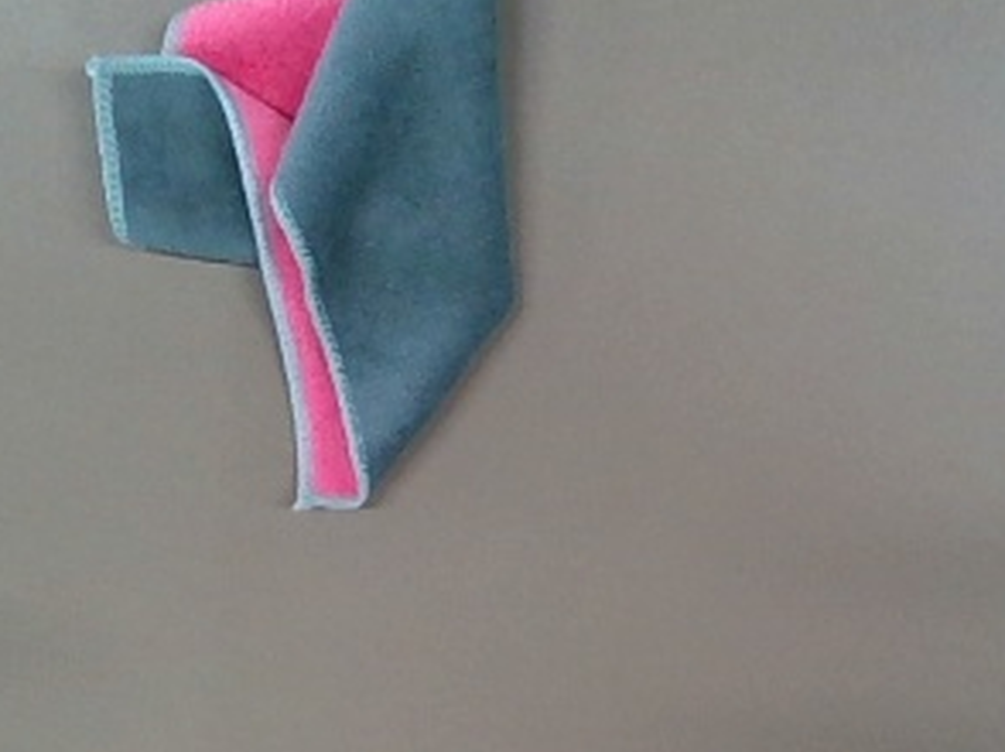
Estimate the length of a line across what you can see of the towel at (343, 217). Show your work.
Actual size ≈ 15.5 cm
Endpoints: (115, 230), (508, 209)
Apparent size = √((508 - 115)² + (230 - 209)²) = 394 px
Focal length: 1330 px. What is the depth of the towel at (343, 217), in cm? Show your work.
Depth = focal length × actual size / apparent size = 1330 × 15.5 / 394 = 52.3 cm
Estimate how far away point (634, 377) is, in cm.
55.5
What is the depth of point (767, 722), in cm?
60.0
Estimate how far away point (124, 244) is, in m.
0.53
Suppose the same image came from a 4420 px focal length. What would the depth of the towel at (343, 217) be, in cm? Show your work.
Depth = focal length × actual size / apparent size = 4420 × 15.5 / 394 = 173.9 cm
